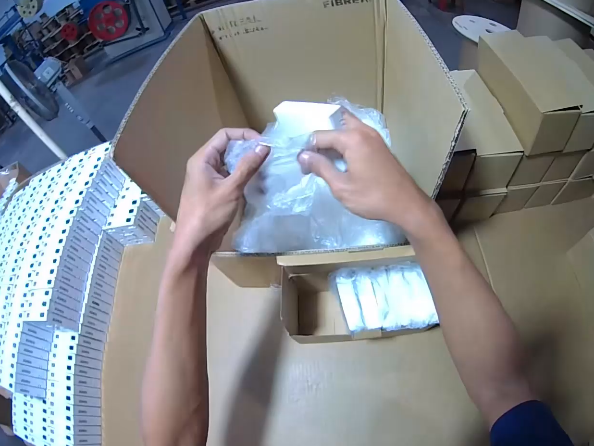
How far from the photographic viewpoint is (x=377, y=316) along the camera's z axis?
38.7 centimetres

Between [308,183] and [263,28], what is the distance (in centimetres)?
27.7

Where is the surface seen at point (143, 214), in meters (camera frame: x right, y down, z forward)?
(-0.331, -0.016, 0.582)

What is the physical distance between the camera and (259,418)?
0.415 meters

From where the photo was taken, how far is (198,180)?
0.273 m

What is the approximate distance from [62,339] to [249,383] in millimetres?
404

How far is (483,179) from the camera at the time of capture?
0.445 metres

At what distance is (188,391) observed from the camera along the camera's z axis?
10.06 inches

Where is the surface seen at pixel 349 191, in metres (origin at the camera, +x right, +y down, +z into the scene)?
(0.047, -0.028, 0.262)

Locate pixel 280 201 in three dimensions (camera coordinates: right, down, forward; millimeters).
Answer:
(-18, -23, 318)

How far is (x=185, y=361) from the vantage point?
26.0cm

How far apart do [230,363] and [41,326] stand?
0.391m

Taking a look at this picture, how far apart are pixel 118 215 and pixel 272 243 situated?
1.239 feet

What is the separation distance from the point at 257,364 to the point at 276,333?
6.5cm

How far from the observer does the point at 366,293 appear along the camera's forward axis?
40.7cm

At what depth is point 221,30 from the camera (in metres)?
0.384

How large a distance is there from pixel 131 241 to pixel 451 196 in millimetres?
680

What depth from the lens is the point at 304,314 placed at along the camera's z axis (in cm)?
50.0
